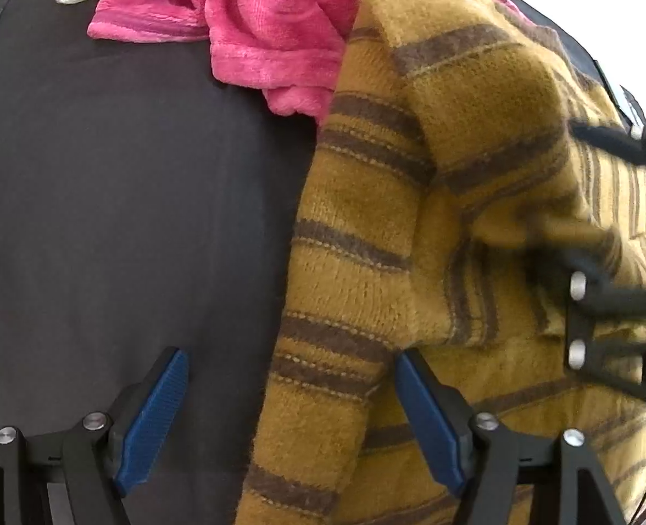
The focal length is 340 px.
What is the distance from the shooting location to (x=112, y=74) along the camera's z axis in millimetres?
174

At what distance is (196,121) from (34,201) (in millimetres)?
113

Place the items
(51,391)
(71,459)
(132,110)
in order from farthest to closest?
(132,110) → (51,391) → (71,459)

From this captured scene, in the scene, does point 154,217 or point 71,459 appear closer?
point 71,459

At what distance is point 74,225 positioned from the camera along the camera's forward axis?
144 mm

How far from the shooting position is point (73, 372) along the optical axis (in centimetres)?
12.6

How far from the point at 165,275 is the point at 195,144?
0.252 feet

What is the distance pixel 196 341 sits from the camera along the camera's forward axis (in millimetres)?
145

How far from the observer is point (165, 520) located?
116 mm

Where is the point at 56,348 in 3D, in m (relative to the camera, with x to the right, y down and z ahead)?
(-0.134, 0.045, 0.127)

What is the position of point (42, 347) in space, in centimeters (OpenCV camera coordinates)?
(-14.5, 4.6, 12.5)

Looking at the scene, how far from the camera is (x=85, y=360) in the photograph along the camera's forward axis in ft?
0.42

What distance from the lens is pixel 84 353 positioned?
0.13 m

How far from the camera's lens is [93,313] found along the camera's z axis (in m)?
0.14

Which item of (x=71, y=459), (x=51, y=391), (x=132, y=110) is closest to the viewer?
(x=71, y=459)

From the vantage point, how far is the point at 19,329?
0.406ft

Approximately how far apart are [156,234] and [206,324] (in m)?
0.05

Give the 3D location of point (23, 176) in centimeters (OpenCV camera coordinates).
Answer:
(-18.8, -5.4, 14.3)

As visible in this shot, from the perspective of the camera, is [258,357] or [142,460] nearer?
[142,460]

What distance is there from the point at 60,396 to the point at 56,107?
19.0 cm

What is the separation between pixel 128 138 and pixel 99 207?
47mm

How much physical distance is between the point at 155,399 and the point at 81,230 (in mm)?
115
